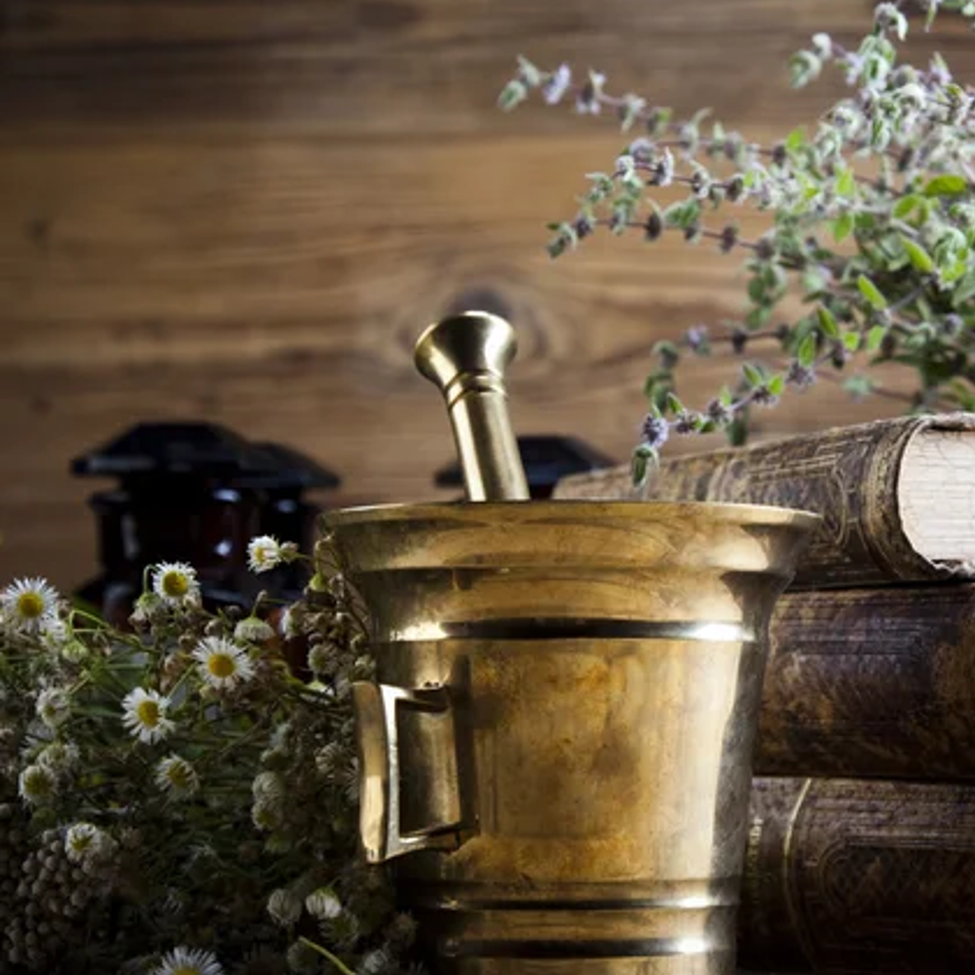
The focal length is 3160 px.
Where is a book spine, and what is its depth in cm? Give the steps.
Pixel: (802, 484)
Opposite edges: (565, 479), (945, 572)
Span in pixels = sqrt((945 - 565)^2 + (572 - 479)^2) = 391 px
Actual span ≈ 10.0 cm
Depth = focal length * actual span / span in pixels = 3160 * 10.0 / 391 = 80.8 cm
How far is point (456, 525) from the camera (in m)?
0.716
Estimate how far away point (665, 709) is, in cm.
72.8
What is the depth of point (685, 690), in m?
0.731
